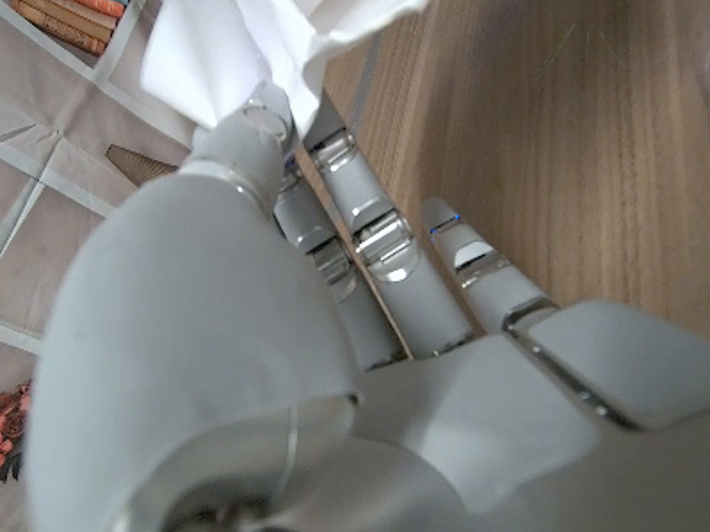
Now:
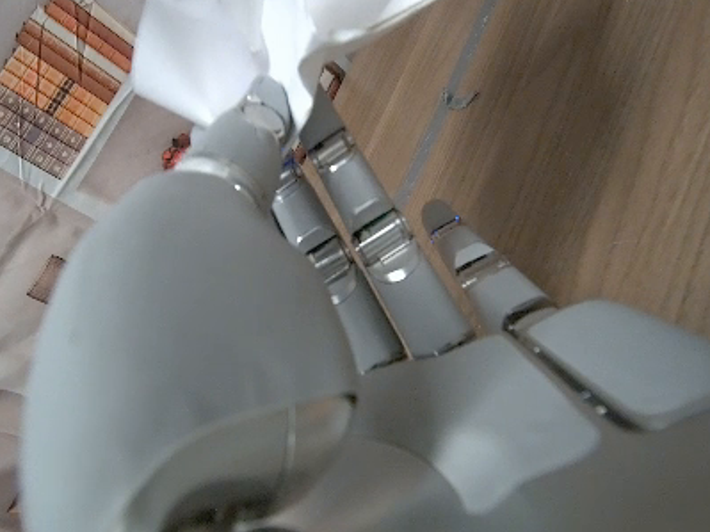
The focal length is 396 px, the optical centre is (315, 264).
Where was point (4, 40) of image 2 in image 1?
out of view
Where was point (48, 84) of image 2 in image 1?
out of view
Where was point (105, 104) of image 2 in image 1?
out of view
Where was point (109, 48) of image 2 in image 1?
out of view
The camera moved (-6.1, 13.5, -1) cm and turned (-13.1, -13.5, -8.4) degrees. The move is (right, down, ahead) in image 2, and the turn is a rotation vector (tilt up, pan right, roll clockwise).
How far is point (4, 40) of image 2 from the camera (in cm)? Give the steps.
In image 1: out of view, so can't triangulate
Depth ≈ 42.9 cm
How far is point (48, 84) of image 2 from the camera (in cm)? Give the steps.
In image 1: out of view, so can't triangulate
Depth ≈ 45.0 cm
